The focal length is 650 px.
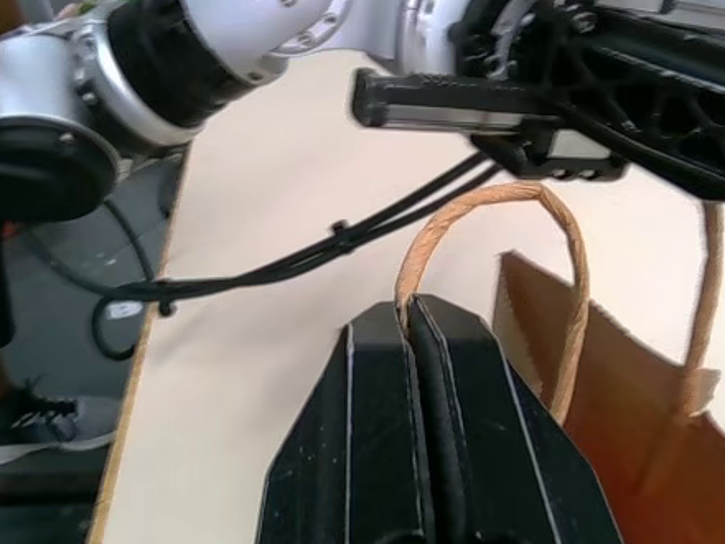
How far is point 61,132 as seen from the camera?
252 mm

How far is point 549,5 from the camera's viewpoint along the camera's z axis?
0.15m

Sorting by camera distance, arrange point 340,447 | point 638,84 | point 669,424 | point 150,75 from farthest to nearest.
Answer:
point 150,75 → point 669,424 → point 638,84 → point 340,447

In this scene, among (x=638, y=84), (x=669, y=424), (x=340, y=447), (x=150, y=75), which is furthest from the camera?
(x=150, y=75)

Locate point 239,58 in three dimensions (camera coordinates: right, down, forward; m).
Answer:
(-0.046, -0.080, 0.241)

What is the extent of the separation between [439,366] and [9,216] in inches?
10.12

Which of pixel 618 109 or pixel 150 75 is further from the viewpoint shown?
pixel 150 75

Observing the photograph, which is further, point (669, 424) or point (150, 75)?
point (150, 75)

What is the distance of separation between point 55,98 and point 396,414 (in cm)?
23.9

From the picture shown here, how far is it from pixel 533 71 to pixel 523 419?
0.11 m

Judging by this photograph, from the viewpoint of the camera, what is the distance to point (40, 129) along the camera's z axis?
9.80 inches

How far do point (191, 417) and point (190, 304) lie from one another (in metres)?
0.08

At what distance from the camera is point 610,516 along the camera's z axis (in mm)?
61

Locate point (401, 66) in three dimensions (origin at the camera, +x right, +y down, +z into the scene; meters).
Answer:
(0.013, -0.071, 0.223)

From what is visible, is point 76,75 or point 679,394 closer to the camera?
point 679,394

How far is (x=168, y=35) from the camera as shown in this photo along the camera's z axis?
9.42 inches

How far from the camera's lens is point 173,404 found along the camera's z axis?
0.31 meters

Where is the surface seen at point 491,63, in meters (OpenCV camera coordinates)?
(0.034, -0.055, 0.170)

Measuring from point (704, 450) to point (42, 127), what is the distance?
0.25 meters

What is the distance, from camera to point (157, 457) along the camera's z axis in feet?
0.94

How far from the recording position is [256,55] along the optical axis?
241 mm

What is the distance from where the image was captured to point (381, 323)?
0.267ft
